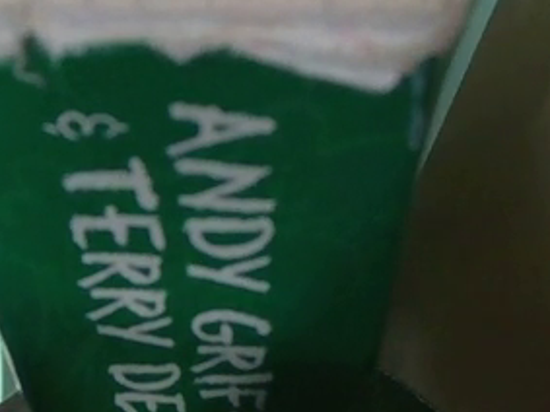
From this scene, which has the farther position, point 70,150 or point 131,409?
point 131,409

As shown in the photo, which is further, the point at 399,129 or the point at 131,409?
the point at 131,409

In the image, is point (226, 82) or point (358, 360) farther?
point (358, 360)

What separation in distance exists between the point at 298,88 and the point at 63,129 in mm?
14

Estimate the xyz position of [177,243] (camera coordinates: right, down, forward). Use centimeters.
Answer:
(-0.7, 0.3, 5.9)

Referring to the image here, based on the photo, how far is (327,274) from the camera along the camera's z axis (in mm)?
62

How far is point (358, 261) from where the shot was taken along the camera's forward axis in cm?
6.1

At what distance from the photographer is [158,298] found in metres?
0.06

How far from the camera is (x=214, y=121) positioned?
51mm

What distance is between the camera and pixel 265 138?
0.171 ft

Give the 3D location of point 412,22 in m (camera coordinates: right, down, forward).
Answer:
(0.008, -0.010, 0.047)

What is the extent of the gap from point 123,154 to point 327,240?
0.62 inches

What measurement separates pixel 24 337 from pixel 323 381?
2.5cm

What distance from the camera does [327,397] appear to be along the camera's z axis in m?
0.07

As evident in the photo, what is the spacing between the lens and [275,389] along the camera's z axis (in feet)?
0.24

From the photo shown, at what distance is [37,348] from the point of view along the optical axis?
0.07 meters

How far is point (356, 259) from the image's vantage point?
0.199ft

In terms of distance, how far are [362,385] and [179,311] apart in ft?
0.06

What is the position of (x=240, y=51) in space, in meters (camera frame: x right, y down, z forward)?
(-0.002, -0.009, 0.048)
